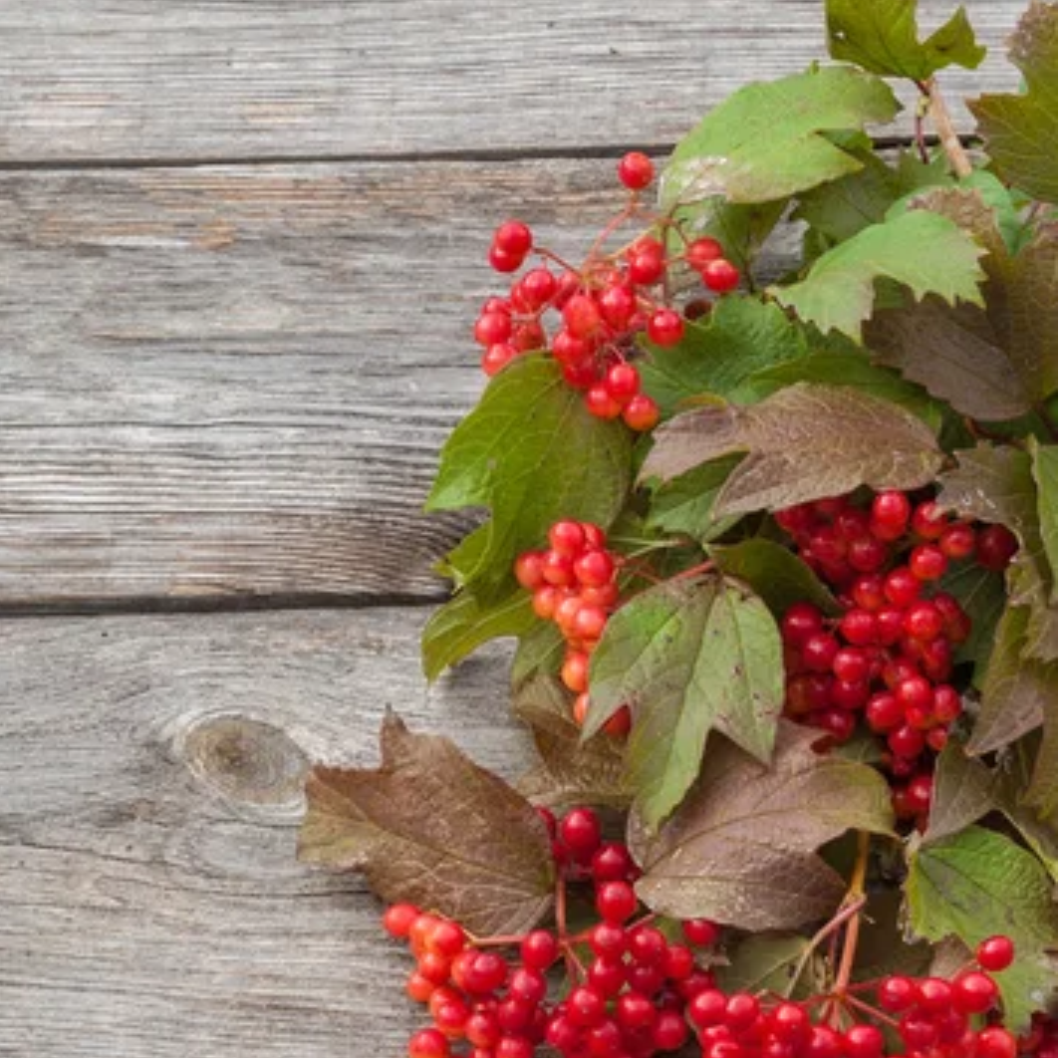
* **the green leaf near (x=799, y=446) depth (from camera):** 70.9 centimetres
* **camera-to-red berry cluster near (x=560, y=999) distance:** 75.3 centimetres
* **the surface at (x=545, y=461) depth value:** 74.8 centimetres
* **the surface at (x=204, y=100) camera distance:** 89.9 centimetres
* **measured depth of the surface at (x=79, y=527):** 83.7 centimetres
* **the surface at (x=587, y=28) range from camera:** 90.8 centimetres
* **3D dist the green leaf near (x=799, y=446) to the red berry cluster near (x=560, y=999):** 14.1 centimetres
